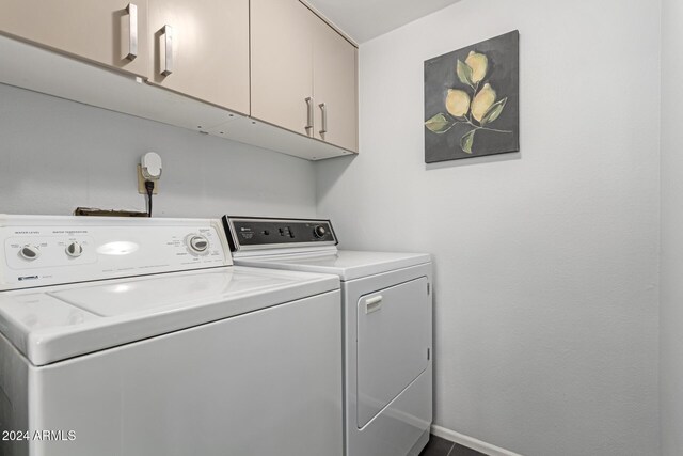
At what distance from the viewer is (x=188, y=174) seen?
4.96 feet

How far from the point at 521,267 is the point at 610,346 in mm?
431

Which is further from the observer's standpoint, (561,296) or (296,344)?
(561,296)

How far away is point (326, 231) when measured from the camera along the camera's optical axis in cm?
188

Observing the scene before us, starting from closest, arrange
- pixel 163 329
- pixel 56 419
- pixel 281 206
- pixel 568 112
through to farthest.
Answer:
pixel 56 419 → pixel 163 329 → pixel 568 112 → pixel 281 206

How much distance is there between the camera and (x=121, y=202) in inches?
50.6

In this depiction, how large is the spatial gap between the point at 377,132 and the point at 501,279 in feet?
3.46

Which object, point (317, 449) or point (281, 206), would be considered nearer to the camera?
point (317, 449)

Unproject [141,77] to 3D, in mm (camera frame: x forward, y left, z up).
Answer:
(1010, 635, 478)

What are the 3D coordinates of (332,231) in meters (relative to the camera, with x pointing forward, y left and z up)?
(1.92, 0.05, -0.02)

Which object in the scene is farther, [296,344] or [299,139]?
[299,139]

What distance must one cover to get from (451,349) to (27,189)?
1.91 m

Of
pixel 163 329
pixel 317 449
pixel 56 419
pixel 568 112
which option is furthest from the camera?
pixel 568 112

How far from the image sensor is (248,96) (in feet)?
4.29

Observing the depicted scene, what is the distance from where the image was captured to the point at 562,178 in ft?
4.45

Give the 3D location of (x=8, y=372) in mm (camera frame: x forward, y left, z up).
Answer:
(551, 578, -249)

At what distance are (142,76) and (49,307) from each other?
733 mm

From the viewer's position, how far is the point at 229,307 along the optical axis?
0.69 meters

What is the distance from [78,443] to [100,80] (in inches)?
40.8

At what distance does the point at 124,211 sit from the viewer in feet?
3.91

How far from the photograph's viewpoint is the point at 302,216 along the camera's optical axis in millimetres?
2137

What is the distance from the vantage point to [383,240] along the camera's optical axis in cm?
190

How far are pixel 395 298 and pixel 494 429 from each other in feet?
2.91
